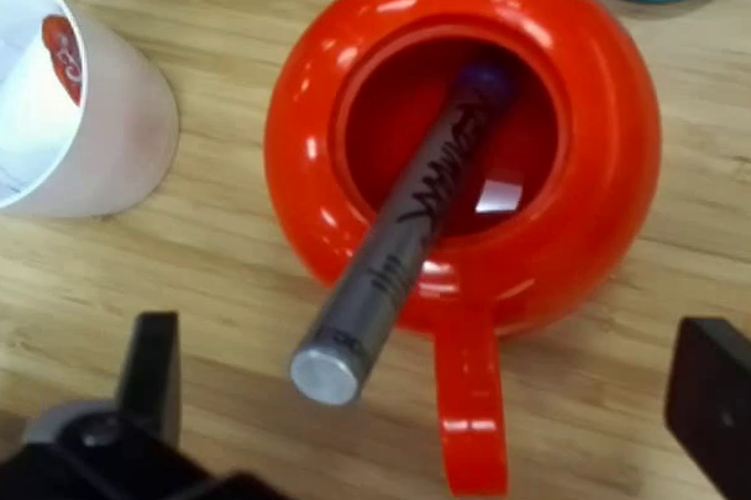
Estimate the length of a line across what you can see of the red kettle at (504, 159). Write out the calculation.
True size ≈ 9.5 cm
Edges: (279, 79), (646, 209)
Size in the image = sqrt((646 - 279)^2 + (209 - 79)^2) = 389 px
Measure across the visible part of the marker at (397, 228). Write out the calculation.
True size ≈ 1.3 cm
Edges: (377, 218), (431, 246)
Size in the image = sqrt((431 - 377)^2 + (246 - 218)^2) = 61 px
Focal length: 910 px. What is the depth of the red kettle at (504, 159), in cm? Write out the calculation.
Distance from the camera = focal length * true size / size in the image = 910 * 9.5 / 389 = 22.2 cm
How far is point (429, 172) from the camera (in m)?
0.214
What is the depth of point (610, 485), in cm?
28.1
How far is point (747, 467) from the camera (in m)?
0.136
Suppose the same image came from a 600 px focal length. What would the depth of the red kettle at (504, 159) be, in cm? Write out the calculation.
Distance from the camera = focal length * true size / size in the image = 600 * 9.5 / 389 = 14.7 cm
